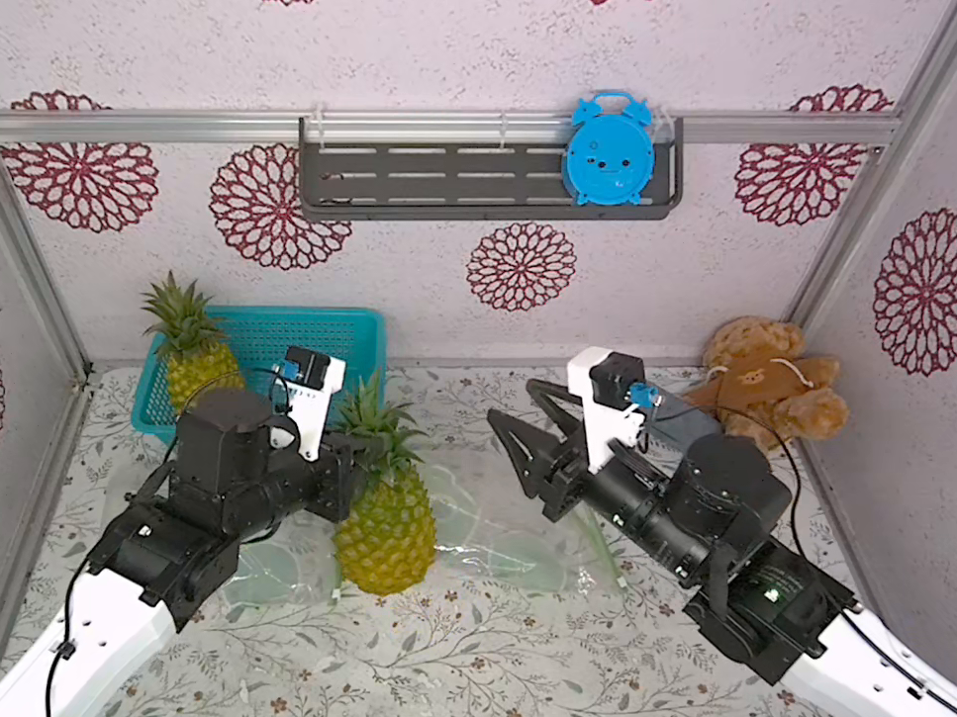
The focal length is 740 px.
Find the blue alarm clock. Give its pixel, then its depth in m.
(611, 153), 0.902 m
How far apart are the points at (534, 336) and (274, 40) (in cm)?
62.2
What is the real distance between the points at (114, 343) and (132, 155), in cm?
35.1
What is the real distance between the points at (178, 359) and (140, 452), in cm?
18.3
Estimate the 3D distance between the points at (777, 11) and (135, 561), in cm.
92.3
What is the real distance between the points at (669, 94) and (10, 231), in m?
0.905
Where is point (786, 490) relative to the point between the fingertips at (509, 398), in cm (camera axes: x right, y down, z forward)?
15.5, 6.8, -16.1
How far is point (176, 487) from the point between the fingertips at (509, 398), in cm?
28.5
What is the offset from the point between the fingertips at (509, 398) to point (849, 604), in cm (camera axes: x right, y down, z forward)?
20.6, 14.6, -14.4
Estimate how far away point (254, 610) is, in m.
0.957
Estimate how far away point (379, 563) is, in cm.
76.2
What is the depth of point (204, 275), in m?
1.138
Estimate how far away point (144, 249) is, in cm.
110.8
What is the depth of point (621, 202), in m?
0.914
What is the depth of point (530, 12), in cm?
85.8
